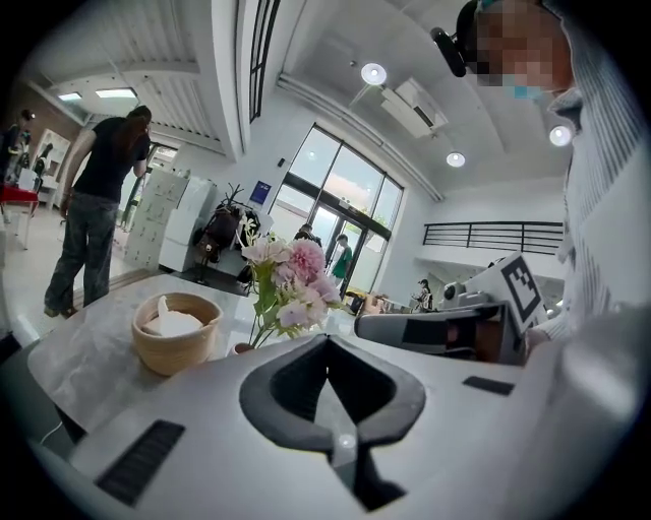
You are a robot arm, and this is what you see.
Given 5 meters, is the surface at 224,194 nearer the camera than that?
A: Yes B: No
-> A
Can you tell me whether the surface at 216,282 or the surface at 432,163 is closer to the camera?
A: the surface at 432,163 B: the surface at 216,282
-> B
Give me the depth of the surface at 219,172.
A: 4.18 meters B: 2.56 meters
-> B
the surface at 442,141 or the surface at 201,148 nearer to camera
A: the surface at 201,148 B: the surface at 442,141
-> A
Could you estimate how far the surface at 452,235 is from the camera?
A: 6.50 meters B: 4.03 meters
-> B
